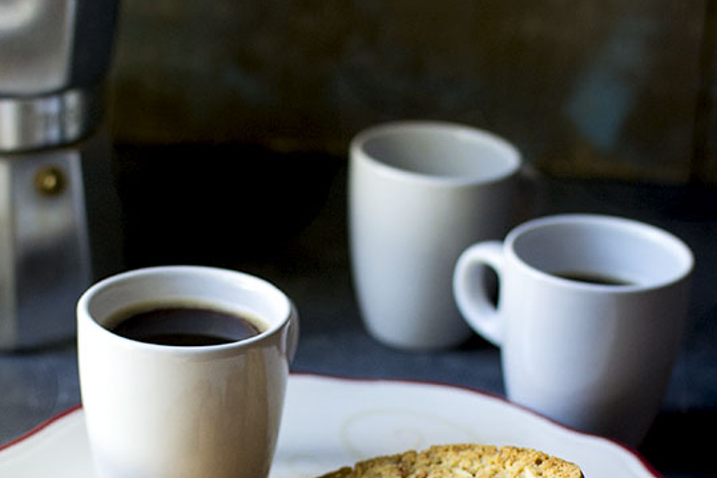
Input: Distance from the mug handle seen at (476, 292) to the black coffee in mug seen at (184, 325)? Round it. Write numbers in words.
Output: Five inches
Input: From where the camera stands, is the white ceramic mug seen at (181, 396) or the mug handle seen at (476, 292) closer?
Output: The white ceramic mug
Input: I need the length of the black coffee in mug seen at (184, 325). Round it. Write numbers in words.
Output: Two inches
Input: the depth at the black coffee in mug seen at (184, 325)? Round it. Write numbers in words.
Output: Twenty-five inches
